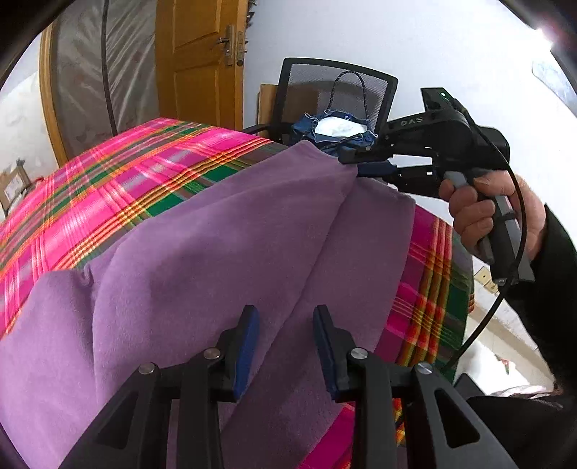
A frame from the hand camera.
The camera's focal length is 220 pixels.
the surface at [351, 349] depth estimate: 0.079 meters.
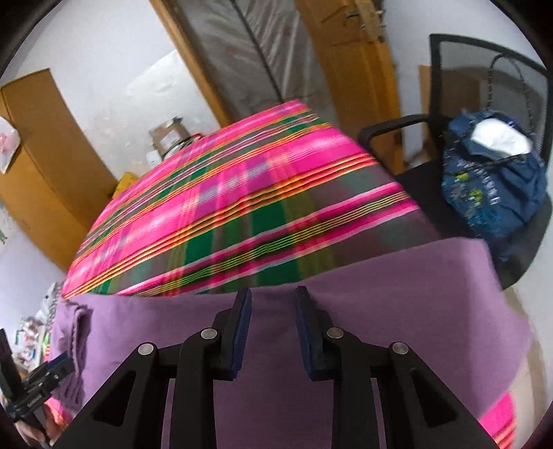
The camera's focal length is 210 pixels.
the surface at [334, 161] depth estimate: 0.224 meters.
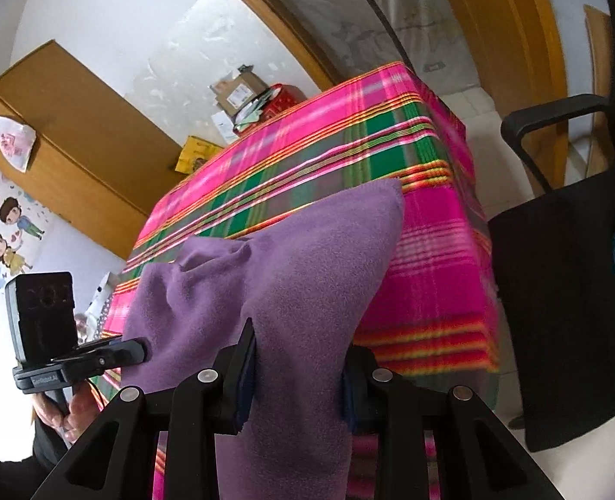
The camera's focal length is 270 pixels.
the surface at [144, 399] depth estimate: 0.060 meters.
